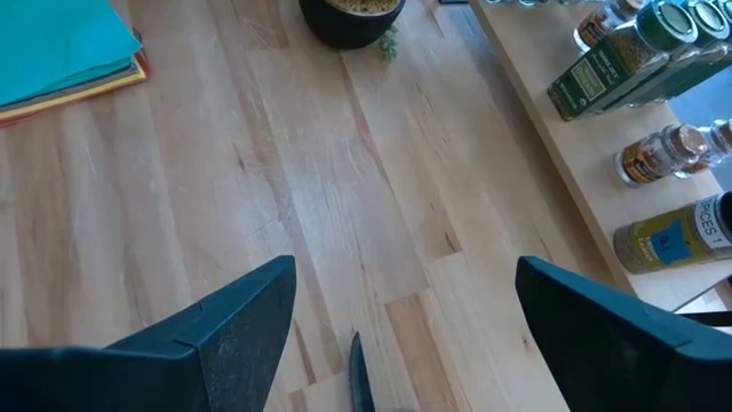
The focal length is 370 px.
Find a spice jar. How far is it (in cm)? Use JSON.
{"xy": [669, 149], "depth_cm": 32.0}
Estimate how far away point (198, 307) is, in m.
0.072
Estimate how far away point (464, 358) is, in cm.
29.5
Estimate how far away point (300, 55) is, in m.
0.349
